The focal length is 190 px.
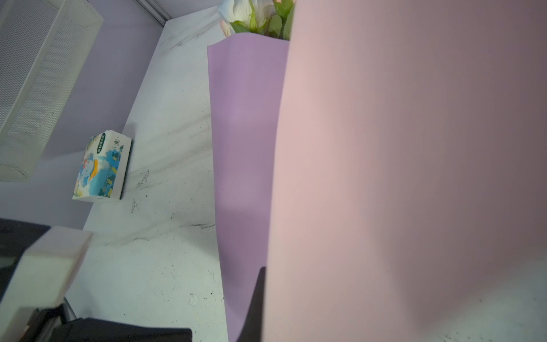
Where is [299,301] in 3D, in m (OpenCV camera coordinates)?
(0.024, 0.110, 0.178)

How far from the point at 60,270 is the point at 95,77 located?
0.566 meters

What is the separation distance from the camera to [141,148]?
1.450 feet

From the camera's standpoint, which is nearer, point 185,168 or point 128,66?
point 185,168

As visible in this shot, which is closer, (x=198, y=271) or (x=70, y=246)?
(x=70, y=246)

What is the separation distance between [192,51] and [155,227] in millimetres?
370

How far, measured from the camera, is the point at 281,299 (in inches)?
2.83

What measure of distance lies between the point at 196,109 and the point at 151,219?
218mm

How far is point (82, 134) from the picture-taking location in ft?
1.541

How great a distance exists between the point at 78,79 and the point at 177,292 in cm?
51.4

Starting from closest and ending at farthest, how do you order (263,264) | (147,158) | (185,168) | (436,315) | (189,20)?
1. (436,315)
2. (263,264)
3. (185,168)
4. (147,158)
5. (189,20)

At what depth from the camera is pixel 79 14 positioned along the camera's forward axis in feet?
1.083

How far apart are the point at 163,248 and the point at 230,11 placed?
0.359 meters

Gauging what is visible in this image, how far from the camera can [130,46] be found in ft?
1.685

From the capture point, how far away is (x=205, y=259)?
29.1cm

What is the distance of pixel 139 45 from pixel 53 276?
633 millimetres

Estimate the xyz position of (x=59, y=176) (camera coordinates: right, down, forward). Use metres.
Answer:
(-0.510, 0.012, 0.452)

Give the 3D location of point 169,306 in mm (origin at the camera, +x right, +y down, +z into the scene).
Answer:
(-160, 195, 300)

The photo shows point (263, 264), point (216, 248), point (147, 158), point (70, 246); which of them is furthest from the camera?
point (147, 158)

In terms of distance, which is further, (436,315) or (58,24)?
(58,24)

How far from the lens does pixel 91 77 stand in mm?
464

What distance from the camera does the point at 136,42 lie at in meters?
0.522

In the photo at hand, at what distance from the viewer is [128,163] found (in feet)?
1.477
